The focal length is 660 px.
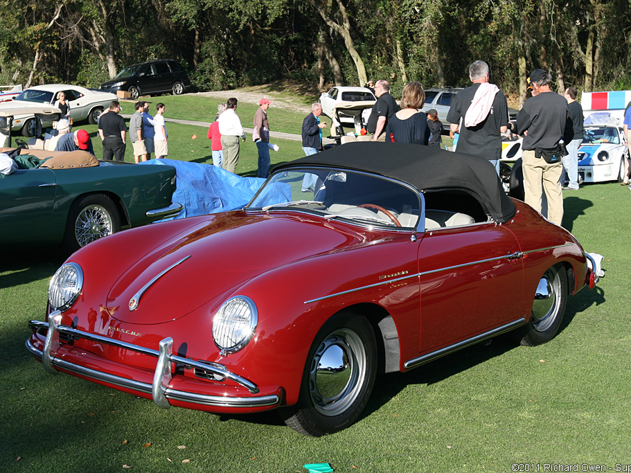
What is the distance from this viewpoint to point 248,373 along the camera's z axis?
3287 millimetres

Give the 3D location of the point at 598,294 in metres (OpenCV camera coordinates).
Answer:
(2.80, 0.58, 6.49)

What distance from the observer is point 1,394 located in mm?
4159

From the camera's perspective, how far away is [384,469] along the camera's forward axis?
11.0 feet

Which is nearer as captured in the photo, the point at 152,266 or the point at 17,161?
the point at 152,266

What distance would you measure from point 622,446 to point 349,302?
169cm

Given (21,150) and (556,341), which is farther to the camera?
(21,150)

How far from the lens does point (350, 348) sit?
3785mm

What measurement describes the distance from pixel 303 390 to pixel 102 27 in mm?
42453

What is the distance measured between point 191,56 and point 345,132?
21928 mm

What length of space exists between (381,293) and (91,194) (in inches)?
199

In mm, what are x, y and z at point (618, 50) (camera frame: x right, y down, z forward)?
(13384, -8208, 28971)

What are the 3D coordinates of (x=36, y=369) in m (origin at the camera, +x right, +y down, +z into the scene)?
(-1.92, 0.91, 4.57)

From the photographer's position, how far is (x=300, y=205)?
4.78m

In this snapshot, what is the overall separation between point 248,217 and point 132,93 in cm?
2961

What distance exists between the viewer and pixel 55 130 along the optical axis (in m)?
14.2

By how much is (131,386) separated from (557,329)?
143 inches

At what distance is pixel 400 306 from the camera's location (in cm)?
388

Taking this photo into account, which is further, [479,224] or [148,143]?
[148,143]

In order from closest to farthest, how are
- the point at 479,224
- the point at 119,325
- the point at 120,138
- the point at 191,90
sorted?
the point at 119,325
the point at 479,224
the point at 120,138
the point at 191,90

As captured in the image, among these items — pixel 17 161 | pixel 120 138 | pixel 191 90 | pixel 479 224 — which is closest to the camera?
pixel 479 224

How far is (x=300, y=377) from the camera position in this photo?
3425mm

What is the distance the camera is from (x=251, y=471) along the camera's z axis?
3.29 m
